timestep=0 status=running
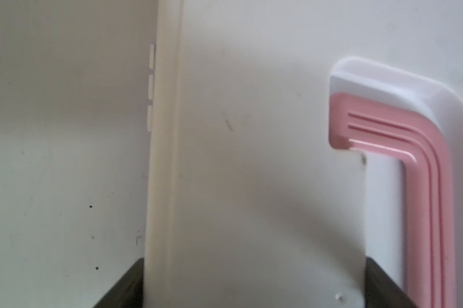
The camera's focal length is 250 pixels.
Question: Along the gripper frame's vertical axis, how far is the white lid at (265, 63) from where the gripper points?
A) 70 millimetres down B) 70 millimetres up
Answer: B

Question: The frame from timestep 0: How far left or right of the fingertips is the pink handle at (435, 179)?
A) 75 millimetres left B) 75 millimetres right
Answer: B

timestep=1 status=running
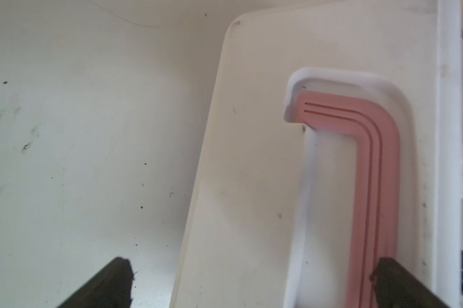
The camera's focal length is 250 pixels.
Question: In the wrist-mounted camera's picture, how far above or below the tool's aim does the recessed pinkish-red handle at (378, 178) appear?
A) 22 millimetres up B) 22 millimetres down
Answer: A

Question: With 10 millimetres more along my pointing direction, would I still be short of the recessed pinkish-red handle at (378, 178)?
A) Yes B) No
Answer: A

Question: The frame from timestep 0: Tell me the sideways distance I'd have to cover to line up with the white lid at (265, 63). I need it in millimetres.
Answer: 5 millimetres right

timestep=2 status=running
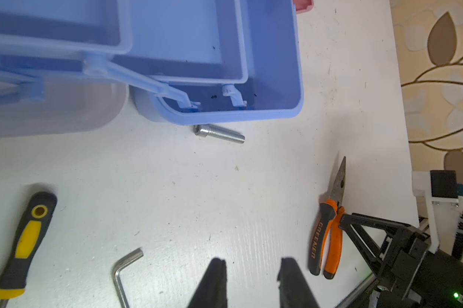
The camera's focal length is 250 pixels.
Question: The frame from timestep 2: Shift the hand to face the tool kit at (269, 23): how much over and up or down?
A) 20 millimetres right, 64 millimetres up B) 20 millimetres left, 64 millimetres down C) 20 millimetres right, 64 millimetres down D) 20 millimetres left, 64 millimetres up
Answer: A

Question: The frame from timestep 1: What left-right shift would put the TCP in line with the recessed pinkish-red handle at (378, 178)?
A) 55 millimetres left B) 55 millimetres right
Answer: B

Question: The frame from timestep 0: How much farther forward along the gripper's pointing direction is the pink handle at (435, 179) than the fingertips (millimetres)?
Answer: 20 millimetres

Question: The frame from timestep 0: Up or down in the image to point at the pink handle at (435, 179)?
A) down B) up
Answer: B

